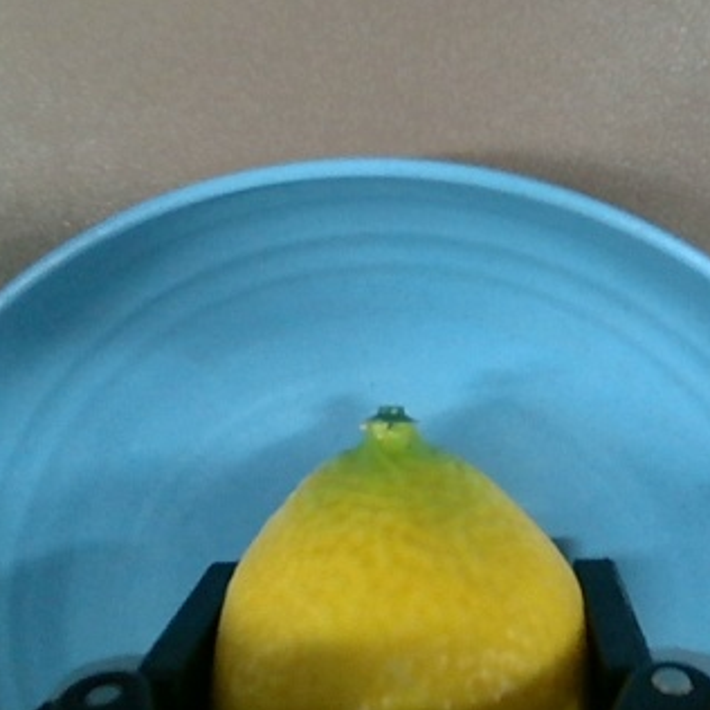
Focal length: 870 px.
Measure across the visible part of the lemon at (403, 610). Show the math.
Real size ≈ 5.3 cm
Edges: (223, 610), (583, 610)
Size in pixels = 583 − 223 = 360 px
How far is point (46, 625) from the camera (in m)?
0.168
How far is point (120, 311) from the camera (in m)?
0.154
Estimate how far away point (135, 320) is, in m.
0.155
